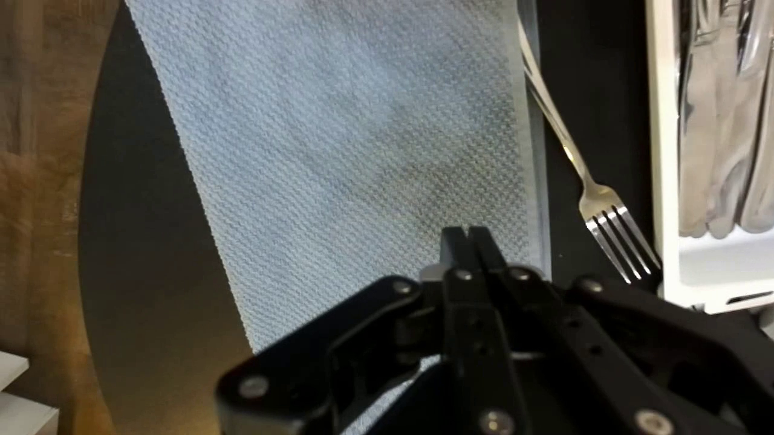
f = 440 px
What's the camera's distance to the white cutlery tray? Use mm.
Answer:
It's about 261mm away.
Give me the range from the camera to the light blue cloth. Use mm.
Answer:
Roughly 264mm.
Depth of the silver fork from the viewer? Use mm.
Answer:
I'd estimate 279mm.
